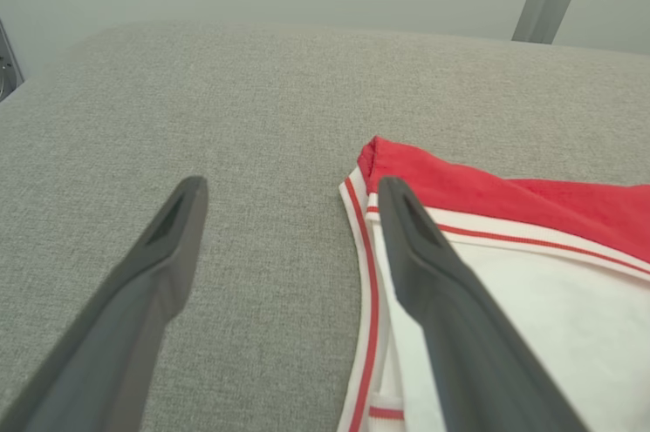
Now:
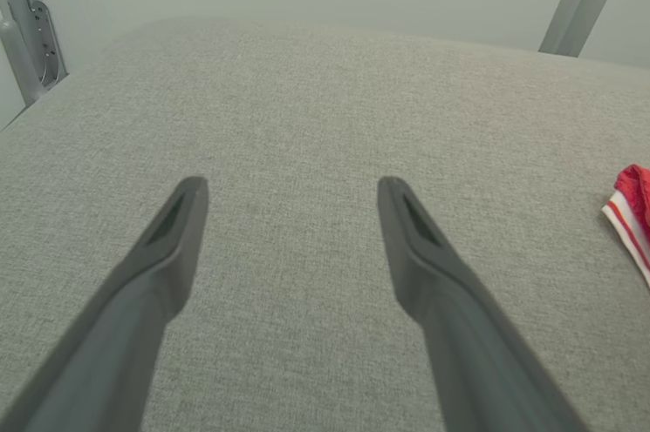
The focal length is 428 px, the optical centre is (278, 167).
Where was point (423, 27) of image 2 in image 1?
[393, 18]
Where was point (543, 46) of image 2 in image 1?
[515, 35]
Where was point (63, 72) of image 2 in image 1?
[16, 87]
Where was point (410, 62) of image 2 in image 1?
[376, 61]
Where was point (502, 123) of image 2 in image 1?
[477, 126]
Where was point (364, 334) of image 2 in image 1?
[327, 395]
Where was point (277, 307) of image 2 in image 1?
[227, 369]
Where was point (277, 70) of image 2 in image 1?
[232, 79]
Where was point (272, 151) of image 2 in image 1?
[224, 175]
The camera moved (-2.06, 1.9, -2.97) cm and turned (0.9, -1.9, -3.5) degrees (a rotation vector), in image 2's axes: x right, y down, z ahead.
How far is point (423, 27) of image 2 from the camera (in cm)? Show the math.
Match in image 1: (393, 18)
Lens distortion: small
Corrected for the turn = (393, 18) rotated by (-0.9, 1.9, 3.5) degrees = (416, 32)
Parallax in x = 416 - 423 = -7 px, too small to triangulate
Depth by eye ≈ 77.5 cm
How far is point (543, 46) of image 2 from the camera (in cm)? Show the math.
Match in image 1: (515, 35)
Lens distortion: small
Corrected for the turn = (515, 35) rotated by (-0.9, 1.9, 3.5) degrees = (540, 55)
Parallax in y = 55 - 46 = 9 px, too small to triangulate
Depth by eye ≈ 76.2 cm
